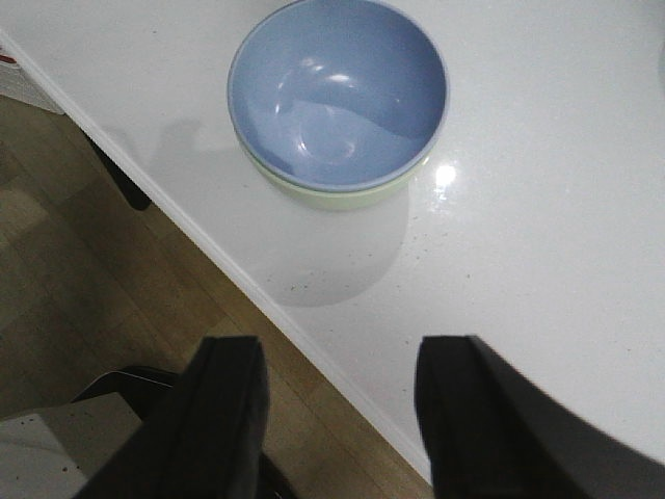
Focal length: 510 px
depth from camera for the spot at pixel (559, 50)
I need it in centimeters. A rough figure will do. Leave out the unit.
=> 42
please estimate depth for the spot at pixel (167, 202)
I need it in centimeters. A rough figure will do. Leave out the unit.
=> 36
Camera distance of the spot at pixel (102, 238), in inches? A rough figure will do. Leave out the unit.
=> 47
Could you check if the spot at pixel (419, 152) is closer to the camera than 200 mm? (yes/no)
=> No.
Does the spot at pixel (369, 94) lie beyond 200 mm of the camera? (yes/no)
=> Yes.
